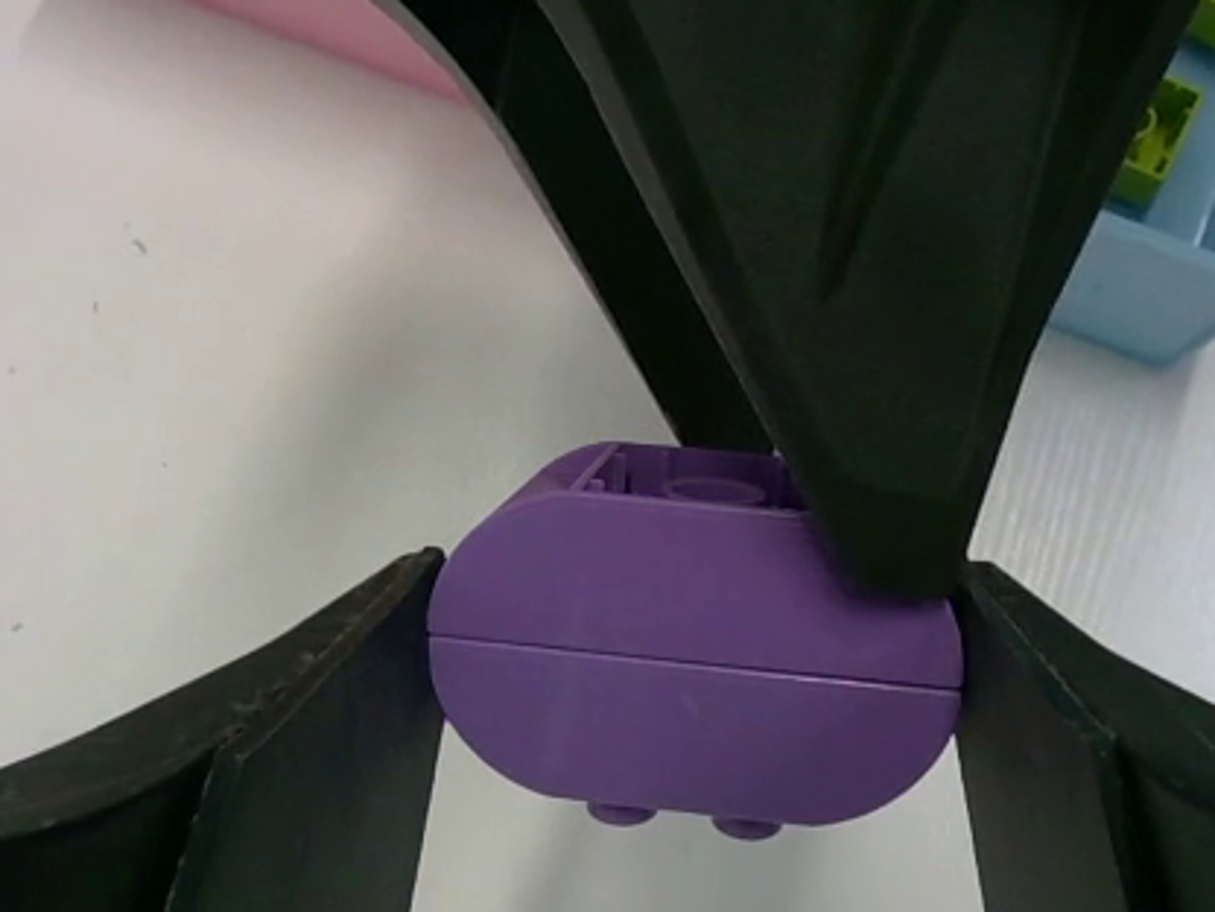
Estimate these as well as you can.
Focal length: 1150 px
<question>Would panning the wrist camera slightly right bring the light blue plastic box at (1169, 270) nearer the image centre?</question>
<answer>Yes.</answer>
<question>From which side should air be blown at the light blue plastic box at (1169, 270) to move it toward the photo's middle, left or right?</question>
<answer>Right.</answer>
